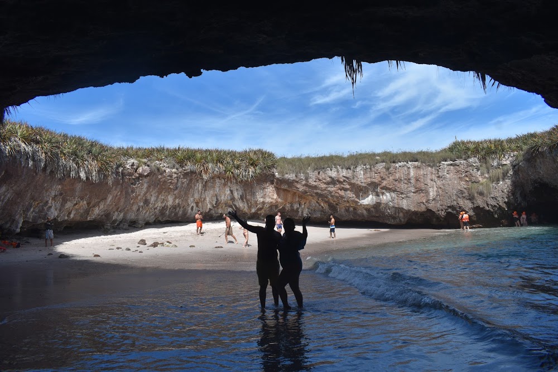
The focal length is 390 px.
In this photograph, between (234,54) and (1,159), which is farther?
(1,159)

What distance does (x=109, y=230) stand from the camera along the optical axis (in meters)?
19.1

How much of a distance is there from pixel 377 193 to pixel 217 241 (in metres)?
10.5

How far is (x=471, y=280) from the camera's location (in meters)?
7.79

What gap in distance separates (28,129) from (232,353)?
48.9ft

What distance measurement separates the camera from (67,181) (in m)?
16.6

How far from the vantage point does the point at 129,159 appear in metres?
19.6

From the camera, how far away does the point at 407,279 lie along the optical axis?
8.03 metres

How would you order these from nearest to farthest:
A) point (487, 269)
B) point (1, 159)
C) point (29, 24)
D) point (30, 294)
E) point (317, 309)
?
point (29, 24), point (317, 309), point (30, 294), point (487, 269), point (1, 159)

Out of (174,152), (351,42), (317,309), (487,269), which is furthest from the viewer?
(174,152)

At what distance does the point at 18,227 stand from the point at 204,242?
730cm

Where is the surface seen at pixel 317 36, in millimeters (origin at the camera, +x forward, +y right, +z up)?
(4746, 469, 1834)

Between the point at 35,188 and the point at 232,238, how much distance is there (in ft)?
28.2

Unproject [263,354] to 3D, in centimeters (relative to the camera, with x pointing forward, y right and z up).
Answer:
(407, -17, -177)

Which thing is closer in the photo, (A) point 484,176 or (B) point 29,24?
(B) point 29,24

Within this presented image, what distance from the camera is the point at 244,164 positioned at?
75.4ft

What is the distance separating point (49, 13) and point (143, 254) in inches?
451

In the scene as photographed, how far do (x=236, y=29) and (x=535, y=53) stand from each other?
3.61 metres

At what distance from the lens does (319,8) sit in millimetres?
4113

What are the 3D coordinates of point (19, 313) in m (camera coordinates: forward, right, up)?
(5.76, -3.86, -1.90)

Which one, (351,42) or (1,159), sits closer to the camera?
(351,42)

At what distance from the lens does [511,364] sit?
11.9 feet

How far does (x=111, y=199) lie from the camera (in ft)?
61.6
